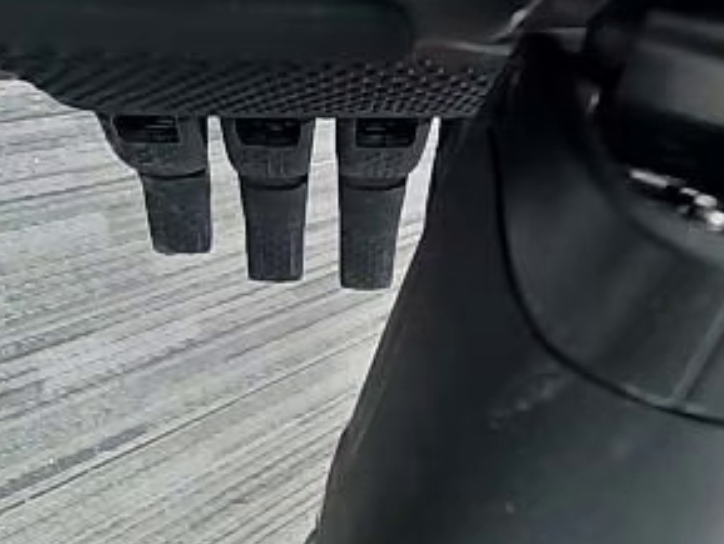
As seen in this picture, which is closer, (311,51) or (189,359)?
(311,51)

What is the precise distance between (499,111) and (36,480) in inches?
26.52

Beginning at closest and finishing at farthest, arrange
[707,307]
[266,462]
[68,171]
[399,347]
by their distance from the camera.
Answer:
[707,307] → [399,347] → [68,171] → [266,462]

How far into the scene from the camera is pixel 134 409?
710mm

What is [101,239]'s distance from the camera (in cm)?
68.9

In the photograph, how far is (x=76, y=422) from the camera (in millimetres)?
669

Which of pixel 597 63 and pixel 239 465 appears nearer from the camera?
pixel 597 63

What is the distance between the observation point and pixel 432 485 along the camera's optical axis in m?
0.074

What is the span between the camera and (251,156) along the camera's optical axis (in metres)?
0.137

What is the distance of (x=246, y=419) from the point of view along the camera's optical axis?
0.808 m

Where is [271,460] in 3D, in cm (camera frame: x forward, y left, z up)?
(83.0, 10.0, -20.4)

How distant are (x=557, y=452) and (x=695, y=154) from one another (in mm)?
27

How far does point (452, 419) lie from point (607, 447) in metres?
0.014

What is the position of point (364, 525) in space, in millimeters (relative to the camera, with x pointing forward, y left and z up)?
(83, 0, -27)

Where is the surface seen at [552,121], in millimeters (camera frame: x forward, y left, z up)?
(60, -15, 12)

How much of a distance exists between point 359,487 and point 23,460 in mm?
635

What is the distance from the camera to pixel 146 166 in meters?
0.133

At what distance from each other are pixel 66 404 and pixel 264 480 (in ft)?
0.809

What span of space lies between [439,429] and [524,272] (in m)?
0.019

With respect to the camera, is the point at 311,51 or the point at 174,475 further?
the point at 174,475

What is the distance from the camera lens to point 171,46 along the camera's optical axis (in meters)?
0.059

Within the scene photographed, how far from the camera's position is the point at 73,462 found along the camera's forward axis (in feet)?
2.185

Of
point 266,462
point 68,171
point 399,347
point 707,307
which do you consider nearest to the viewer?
point 707,307
